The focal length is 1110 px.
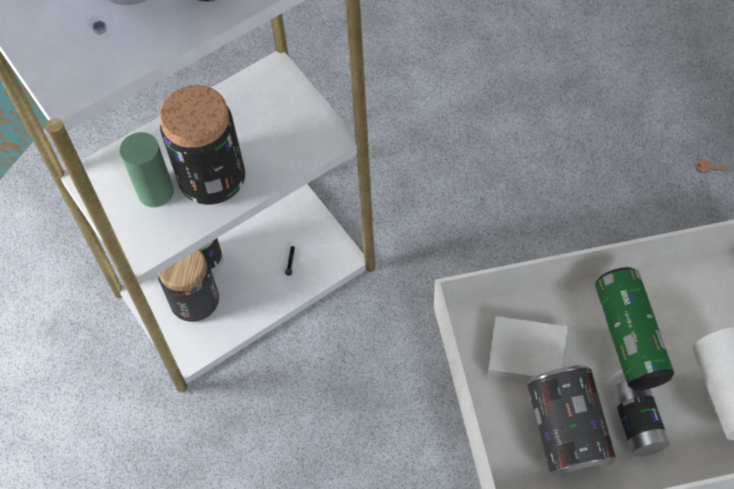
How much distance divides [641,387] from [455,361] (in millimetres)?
210

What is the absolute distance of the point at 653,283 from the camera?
136.9 centimetres

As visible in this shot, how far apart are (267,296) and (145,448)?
23.3 cm

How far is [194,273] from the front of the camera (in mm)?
1272

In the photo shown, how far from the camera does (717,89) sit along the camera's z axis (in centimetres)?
151.1

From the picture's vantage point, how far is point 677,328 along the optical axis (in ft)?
4.393

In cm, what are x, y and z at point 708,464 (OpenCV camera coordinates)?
(38.8, 25.0, 125.7)

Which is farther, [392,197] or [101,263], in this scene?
[392,197]

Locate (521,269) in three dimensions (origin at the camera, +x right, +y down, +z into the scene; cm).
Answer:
(18.3, 3.0, 131.4)

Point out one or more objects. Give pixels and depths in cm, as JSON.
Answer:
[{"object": "nut", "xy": [99, 24], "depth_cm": 89.3}, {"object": "jar", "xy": [202, 144], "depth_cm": 102.7}]

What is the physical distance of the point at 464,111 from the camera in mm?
1508

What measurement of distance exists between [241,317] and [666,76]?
67.3 cm

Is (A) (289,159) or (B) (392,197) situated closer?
(A) (289,159)

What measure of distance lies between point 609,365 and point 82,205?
638mm

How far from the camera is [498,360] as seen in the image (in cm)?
129.8

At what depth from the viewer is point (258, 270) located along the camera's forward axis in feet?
4.535

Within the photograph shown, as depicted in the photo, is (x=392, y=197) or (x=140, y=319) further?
(x=392, y=197)

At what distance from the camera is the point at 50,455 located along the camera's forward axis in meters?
1.291
